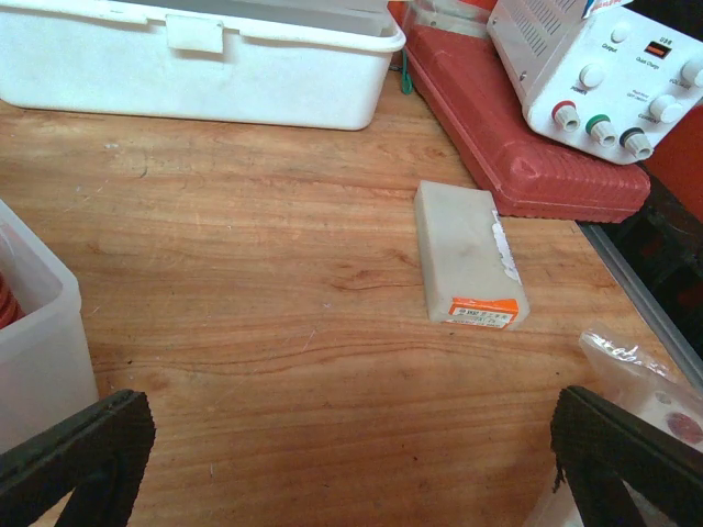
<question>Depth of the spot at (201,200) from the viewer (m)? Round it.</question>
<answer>0.25 metres.</answer>
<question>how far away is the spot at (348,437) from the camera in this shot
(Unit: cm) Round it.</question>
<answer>17 centimetres.</answer>
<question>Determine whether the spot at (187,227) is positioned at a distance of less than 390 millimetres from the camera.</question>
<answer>Yep.</answer>
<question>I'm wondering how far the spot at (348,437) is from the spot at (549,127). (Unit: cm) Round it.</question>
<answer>23 centimetres.</answer>
